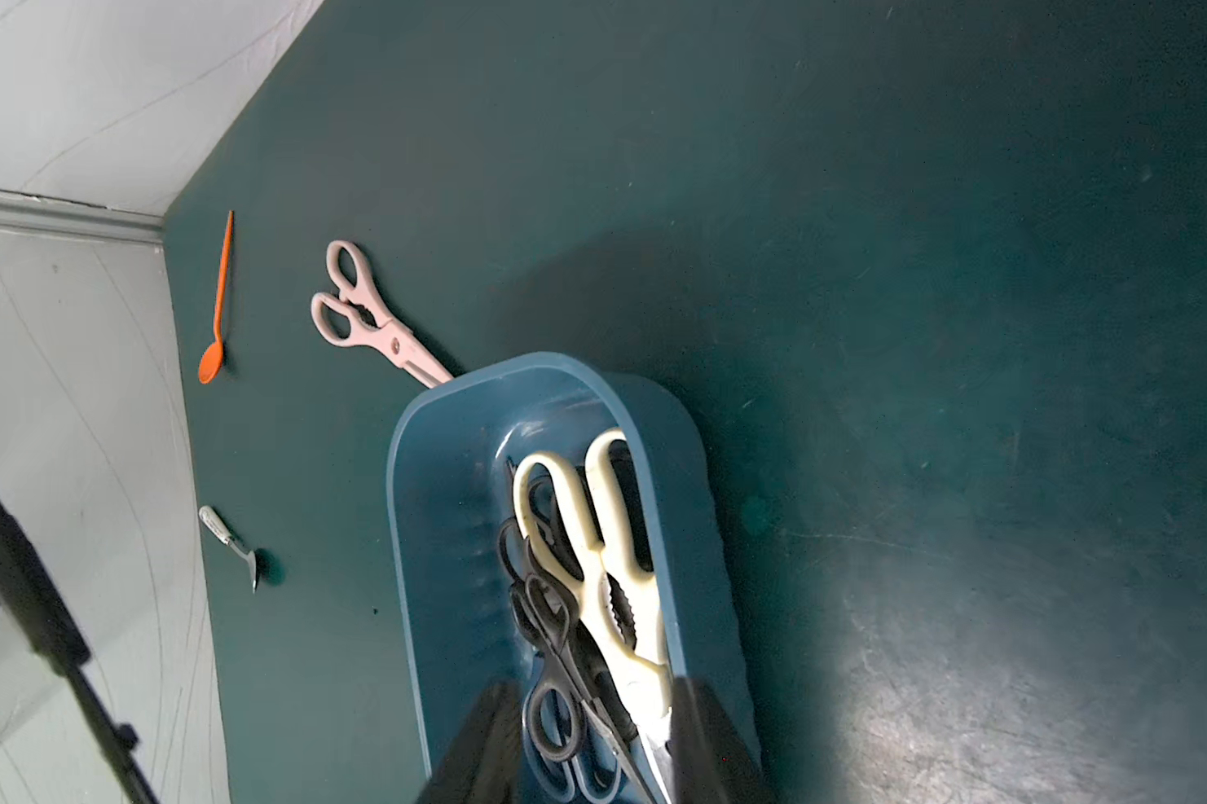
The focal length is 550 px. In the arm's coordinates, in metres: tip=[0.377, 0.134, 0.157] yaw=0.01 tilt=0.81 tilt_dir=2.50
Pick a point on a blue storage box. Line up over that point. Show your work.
Blue storage box: at (440, 432)
Spot straight below the gripper: (573, 721)
Error right in the picture ~ -0.177 m
Error up in the picture ~ 0.037 m
Picture right, in the arm's axes = (cos(yaw), sin(yaw)) = (cos(0.01), sin(0.01)) = (1.000, 0.010)
Picture up, in the arm's axes = (-sin(yaw), cos(yaw)) = (-0.010, 1.000)
Move = error right * picture right + error up * picture up = -0.177 * (1.000, 0.010) + 0.037 * (-0.010, 1.000) = (-0.177, 0.035) m
Goal = tip + move = (0.377, 0.134) + (-0.177, 0.035) = (0.200, 0.169) m
Distance to move = sqrt((-0.177)**2 + 0.035**2) = 0.180 m
Already lined up (within 0.02 m)? 0.180 >= 0.02, so no
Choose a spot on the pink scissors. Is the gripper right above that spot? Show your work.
Pink scissors: at (380, 330)
Spot straight below the gripper: (573, 721)
Error right in the picture ~ -0.288 m
Error up in the picture ~ 0.098 m
Picture right, in the arm's axes = (cos(yaw), sin(yaw)) = (cos(0.01), sin(0.01)) = (1.000, 0.010)
Picture up, in the arm's axes = (-sin(yaw), cos(yaw)) = (-0.010, 1.000)
Move = error right * picture right + error up * picture up = -0.288 * (1.000, 0.010) + 0.098 * (-0.010, 1.000) = (-0.289, 0.095) m
Goal = tip + move = (0.377, 0.134) + (-0.289, 0.095) = (0.088, 0.229) m
Distance to move = sqrt((-0.289)**2 + 0.095**2) = 0.304 m
Lined up (within 0.02 m)? 0.304 >= 0.02, so no
